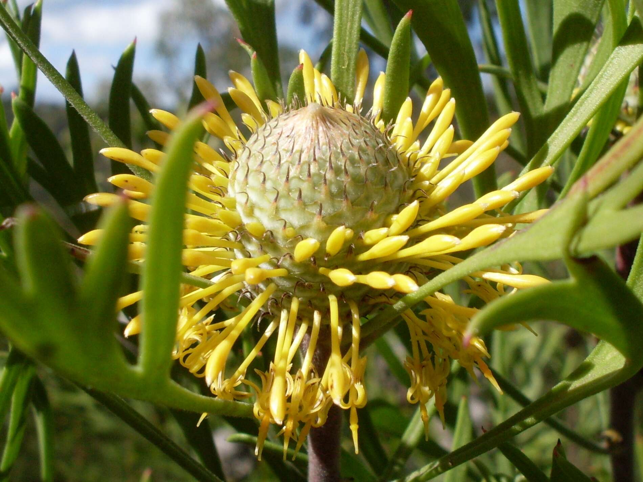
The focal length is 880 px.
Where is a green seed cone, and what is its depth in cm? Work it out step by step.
Location: (315, 193)
Edges: (304, 315), (335, 109)
Apparent span = sqrt((335 - 304)^2 + (315 - 109)^2) = 208 px
Physical span ≈ 2.1 cm
Distance from the camera = focal length * physical span / apparent span = 880 * 2.1 / 208 = 8.9 cm
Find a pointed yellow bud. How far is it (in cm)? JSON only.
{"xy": [515, 279], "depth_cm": 7.8}
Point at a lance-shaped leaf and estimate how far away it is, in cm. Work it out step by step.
Location: (167, 252)
Edges: (151, 378), (193, 114)
Apparent span = sqrt((193 - 151)^2 + (378 - 114)^2) = 267 px
Physical span ≈ 1.7 cm
Distance from the camera = focal length * physical span / apparent span = 880 * 1.7 / 267 = 5.6 cm
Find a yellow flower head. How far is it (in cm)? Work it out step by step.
Location: (327, 244)
Edges: (117, 308), (548, 169)
Apparent span = sqrt((548 - 117)^2 + (308 - 169)^2) = 453 px
Physical span ≈ 4.4 cm
Distance from the camera = focal length * physical span / apparent span = 880 * 4.4 / 453 = 8.5 cm
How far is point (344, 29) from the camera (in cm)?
9.0
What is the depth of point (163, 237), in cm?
5.6
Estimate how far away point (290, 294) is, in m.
0.08
